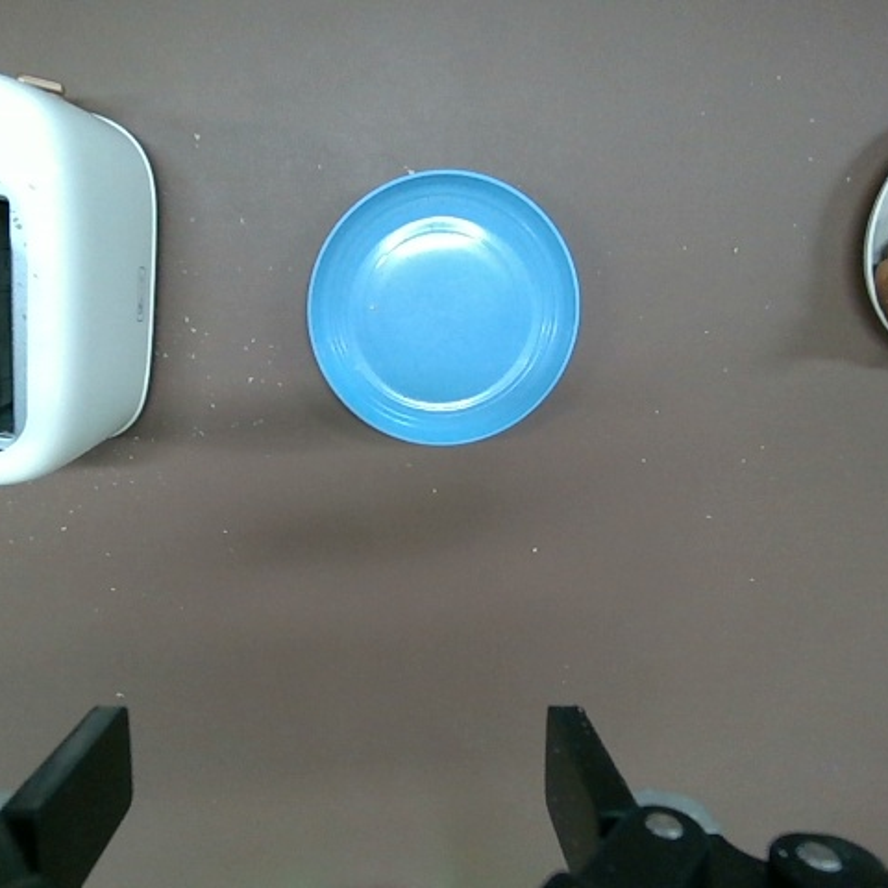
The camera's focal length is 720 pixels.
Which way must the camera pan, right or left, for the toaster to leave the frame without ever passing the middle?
right

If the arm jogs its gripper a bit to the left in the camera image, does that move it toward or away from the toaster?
toward

